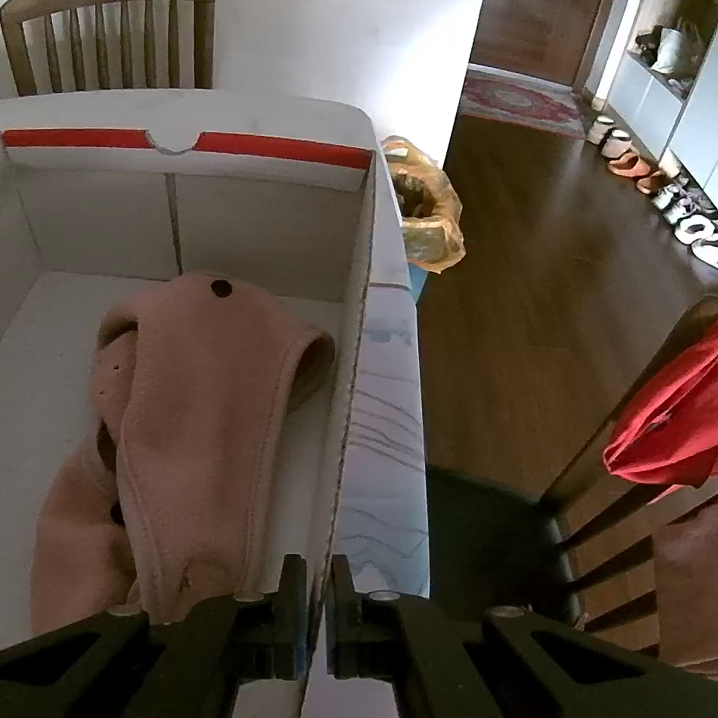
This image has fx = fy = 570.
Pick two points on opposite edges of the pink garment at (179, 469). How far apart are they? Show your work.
Physical size ≈ 8.1 cm
Edges: (87, 440), (268, 498)
Size in the image = √((268 - 87)² + (498 - 440)²) = 190 px
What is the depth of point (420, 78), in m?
1.061
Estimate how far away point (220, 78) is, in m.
1.066
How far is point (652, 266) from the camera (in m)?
1.598
